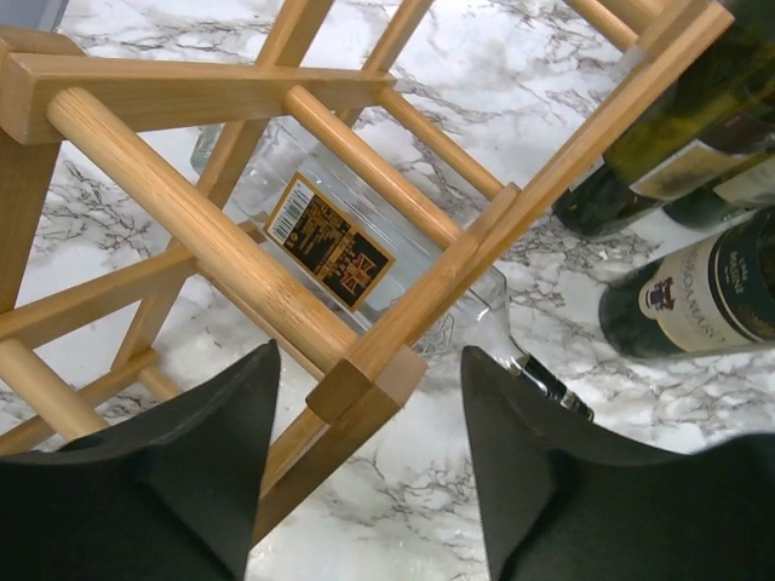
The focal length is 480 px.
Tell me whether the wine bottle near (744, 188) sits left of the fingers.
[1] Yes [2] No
2
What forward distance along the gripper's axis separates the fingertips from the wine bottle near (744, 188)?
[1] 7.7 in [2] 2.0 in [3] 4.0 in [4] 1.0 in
1
